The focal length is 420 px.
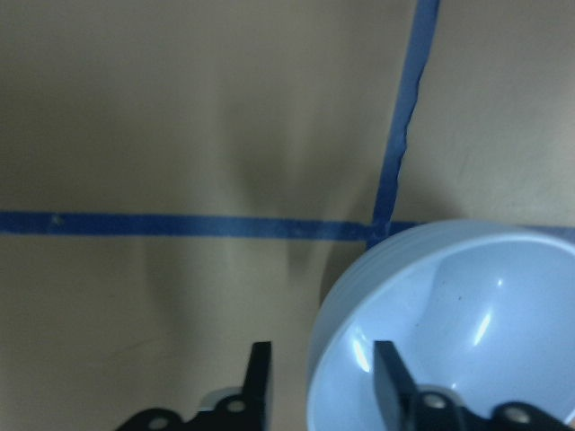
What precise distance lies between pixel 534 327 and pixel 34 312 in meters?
0.23

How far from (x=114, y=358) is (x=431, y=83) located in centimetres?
19.3

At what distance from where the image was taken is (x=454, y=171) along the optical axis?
0.637 ft

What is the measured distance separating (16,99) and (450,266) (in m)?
0.19

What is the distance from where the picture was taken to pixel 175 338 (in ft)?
0.67

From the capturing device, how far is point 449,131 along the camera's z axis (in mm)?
186

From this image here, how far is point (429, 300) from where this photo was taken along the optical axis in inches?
8.04

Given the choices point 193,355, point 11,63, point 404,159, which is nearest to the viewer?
point 11,63

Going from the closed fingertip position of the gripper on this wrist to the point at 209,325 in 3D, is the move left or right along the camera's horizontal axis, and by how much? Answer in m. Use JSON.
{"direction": "left", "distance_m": 0.052}

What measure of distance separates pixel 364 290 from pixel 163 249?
9.1 cm

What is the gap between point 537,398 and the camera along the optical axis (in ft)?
0.65

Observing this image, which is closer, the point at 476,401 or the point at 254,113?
the point at 254,113

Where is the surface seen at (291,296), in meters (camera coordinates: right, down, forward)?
(0.001, 0.039, 0.205)

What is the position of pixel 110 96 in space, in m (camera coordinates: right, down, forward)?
(-0.067, -0.045, 0.156)

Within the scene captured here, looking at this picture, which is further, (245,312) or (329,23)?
(245,312)

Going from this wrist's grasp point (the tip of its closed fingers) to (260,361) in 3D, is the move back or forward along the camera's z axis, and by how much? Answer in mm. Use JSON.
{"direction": "back", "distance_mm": 20}

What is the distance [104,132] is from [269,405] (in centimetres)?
11.7

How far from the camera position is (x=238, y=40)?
0.16m

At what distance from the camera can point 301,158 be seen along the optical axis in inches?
7.04

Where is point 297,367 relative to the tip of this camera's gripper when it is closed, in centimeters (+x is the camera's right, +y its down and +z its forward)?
(-0.8, 2.3, 6.4)

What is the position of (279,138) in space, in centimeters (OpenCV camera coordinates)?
(-0.4, -3.3, 17.4)

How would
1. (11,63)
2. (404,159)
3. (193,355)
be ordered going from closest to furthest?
1. (11,63)
2. (404,159)
3. (193,355)

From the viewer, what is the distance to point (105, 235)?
0.580 ft

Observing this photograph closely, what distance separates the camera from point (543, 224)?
0.708 ft

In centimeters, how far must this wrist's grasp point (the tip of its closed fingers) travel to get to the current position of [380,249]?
5.2

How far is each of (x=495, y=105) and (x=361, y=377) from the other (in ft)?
0.47

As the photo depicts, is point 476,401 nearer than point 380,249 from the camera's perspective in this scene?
No
